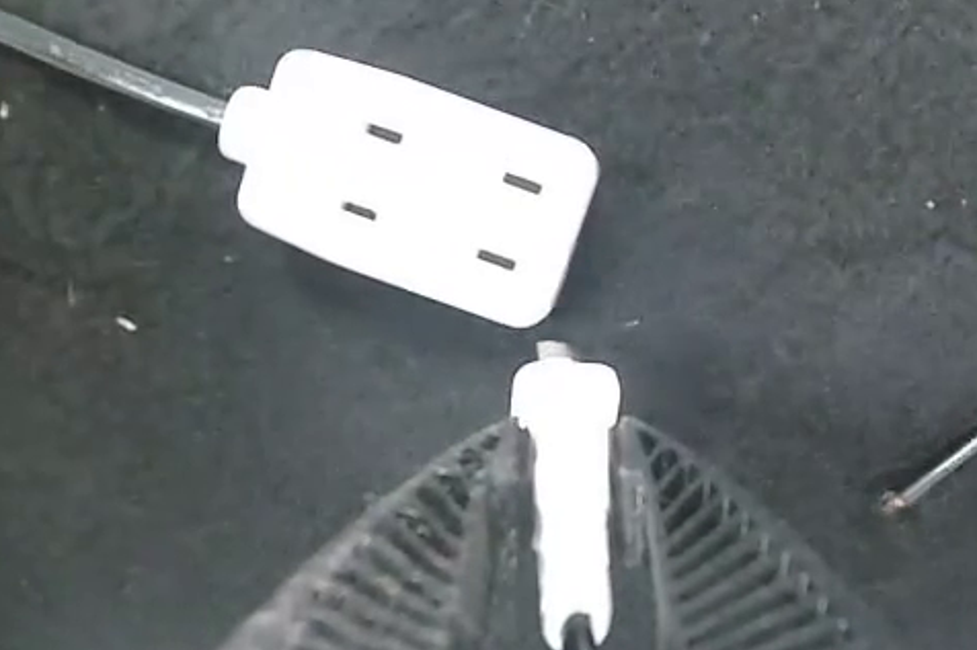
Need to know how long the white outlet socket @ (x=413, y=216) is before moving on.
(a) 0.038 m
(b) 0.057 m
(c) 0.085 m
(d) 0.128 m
(b) 0.057 m
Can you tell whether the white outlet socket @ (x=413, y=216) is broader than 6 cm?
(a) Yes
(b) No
(b) No
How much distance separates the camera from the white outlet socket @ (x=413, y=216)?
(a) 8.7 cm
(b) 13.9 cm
(b) 13.9 cm
